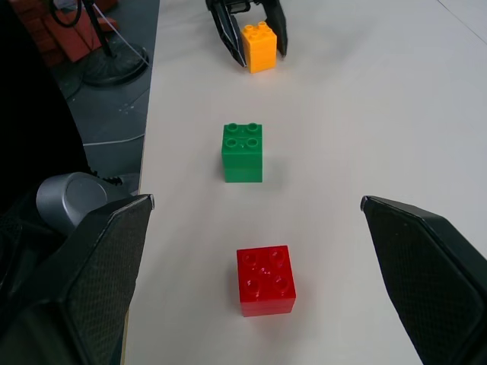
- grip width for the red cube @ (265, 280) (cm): 3.1
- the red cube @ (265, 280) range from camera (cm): 16.8
